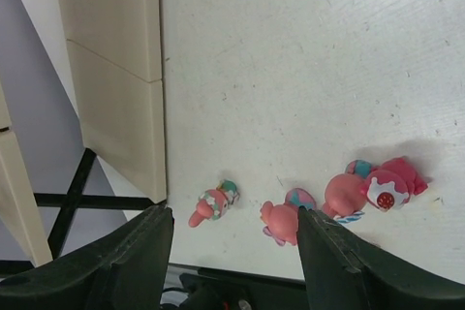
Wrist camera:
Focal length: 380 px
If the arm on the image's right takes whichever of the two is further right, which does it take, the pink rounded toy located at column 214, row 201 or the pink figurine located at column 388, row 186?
the pink figurine
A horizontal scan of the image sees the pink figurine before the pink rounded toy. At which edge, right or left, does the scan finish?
left
